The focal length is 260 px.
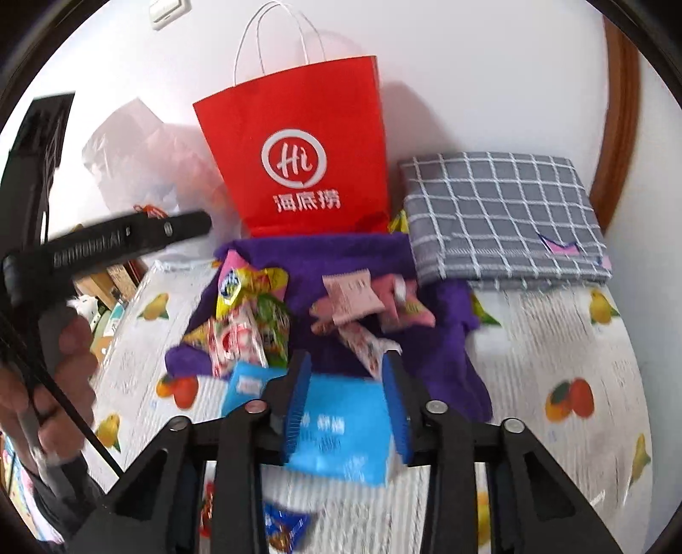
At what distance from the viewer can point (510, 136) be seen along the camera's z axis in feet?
1.082

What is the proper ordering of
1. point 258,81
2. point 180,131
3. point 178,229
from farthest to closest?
point 180,131 → point 258,81 → point 178,229

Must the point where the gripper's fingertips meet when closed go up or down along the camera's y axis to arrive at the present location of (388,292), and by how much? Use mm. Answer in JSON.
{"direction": "up", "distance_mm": 34}

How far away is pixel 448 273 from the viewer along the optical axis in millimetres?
280

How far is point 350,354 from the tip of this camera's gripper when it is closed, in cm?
15.5

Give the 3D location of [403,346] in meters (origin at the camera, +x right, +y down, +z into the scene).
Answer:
(0.063, 0.062, 0.279)

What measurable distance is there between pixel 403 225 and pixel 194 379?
0.361 m

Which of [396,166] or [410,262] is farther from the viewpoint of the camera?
[396,166]

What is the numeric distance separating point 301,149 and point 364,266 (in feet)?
0.584

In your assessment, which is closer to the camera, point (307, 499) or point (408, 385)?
point (408, 385)

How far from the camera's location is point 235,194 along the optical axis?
13.56 inches

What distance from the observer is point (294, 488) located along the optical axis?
198 mm

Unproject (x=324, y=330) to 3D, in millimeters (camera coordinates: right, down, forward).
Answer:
(-25, 46, 295)

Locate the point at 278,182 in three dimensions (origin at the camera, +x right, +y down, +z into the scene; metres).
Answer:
(-0.090, -0.144, 0.323)

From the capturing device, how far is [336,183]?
31.8 centimetres

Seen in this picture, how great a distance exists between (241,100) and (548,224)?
0.458 metres

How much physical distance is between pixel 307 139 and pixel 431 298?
0.240 metres

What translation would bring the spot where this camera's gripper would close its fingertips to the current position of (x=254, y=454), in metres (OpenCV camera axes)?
(-0.027, 0.011, -0.068)

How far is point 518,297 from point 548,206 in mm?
174

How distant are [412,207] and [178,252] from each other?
1.276 feet

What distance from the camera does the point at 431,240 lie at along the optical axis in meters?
0.303

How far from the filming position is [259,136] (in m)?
0.270

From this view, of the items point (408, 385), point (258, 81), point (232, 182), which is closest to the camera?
point (408, 385)

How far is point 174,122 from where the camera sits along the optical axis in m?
0.352

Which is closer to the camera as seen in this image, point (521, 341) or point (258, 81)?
point (258, 81)

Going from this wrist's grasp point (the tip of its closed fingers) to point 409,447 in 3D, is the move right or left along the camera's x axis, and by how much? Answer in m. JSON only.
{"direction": "right", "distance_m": 0.017}

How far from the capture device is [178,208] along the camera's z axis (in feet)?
1.057
